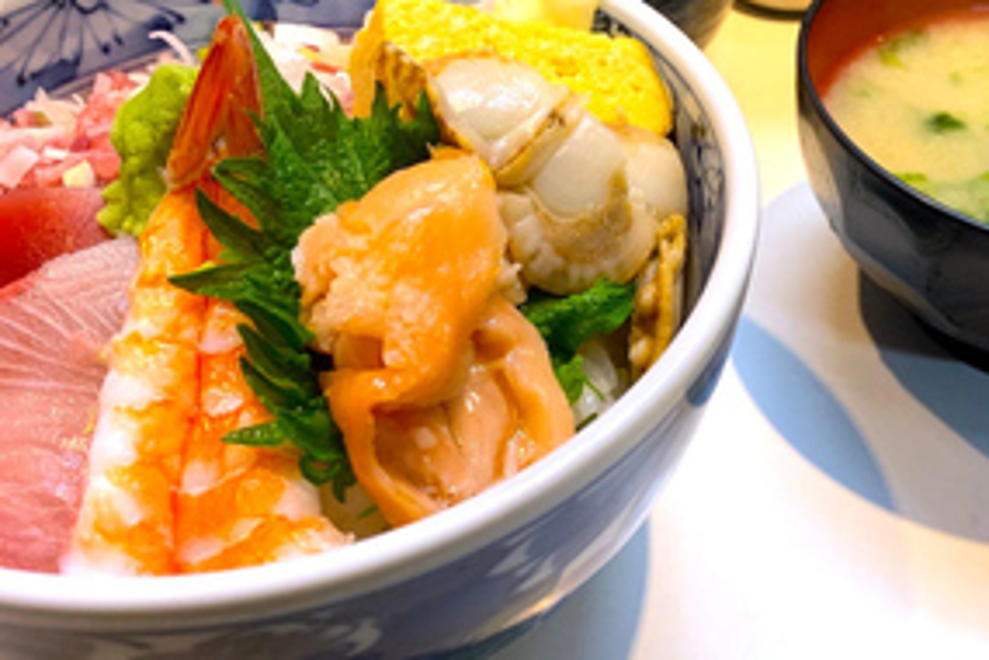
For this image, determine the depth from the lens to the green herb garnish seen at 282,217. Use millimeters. 237 mm.
